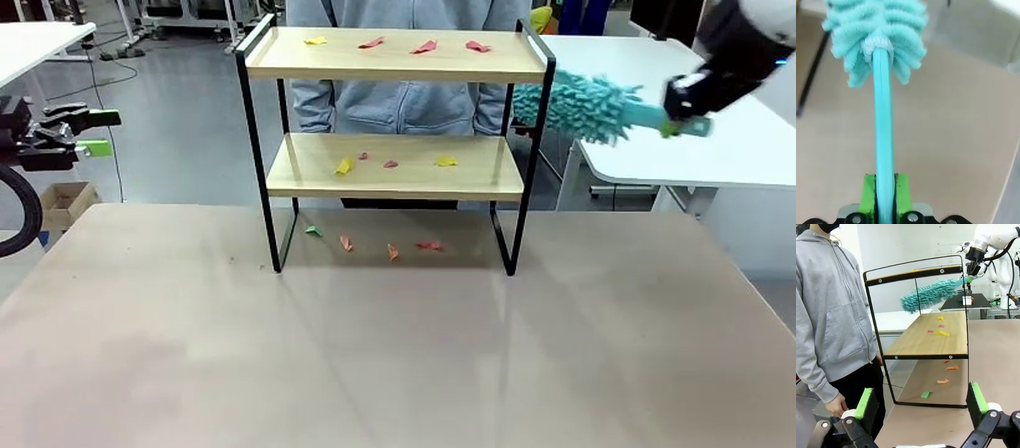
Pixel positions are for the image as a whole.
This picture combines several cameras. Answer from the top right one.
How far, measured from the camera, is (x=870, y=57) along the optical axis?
0.145 metres

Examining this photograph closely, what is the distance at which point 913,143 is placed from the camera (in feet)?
1.430

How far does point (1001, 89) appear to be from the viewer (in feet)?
1.515

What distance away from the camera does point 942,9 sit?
138.7 cm

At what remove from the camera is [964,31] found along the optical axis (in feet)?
4.539

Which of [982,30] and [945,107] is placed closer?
[945,107]

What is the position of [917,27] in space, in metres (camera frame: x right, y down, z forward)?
(0.007, -0.054, 0.157)

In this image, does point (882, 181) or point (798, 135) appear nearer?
point (882, 181)

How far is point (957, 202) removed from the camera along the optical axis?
0.434 m

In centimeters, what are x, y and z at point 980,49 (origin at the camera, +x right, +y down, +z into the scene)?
(41.5, -34.9, 138.1)

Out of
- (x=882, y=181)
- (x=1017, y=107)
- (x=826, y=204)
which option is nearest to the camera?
(x=882, y=181)

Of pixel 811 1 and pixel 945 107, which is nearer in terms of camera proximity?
pixel 945 107

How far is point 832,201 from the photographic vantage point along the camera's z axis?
1.359 feet

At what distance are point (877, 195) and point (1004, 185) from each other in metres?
0.389

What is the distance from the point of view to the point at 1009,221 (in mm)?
1287

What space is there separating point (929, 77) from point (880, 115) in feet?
1.063

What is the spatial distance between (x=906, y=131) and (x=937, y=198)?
0.429 ft

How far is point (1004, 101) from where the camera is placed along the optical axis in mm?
460

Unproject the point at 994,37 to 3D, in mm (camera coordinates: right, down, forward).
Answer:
(509, -424, 1397)

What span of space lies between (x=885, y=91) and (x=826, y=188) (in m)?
0.336

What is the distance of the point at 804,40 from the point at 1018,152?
1257mm

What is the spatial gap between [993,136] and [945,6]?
114.3cm

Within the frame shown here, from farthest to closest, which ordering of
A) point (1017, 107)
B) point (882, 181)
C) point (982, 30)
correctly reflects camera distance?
point (982, 30) → point (1017, 107) → point (882, 181)
